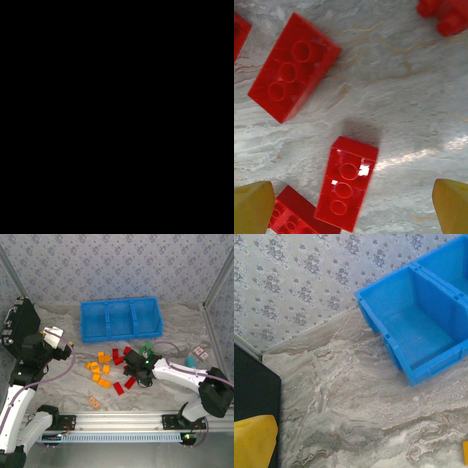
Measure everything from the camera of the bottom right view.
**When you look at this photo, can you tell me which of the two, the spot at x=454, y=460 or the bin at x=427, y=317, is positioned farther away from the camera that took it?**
bin at x=427, y=317

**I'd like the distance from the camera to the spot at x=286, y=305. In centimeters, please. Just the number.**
57.8

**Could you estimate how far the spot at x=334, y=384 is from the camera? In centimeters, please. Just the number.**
46.3

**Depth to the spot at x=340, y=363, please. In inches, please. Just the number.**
19.5

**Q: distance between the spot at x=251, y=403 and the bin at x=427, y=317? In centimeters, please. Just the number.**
43.0

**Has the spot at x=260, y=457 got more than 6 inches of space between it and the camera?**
no

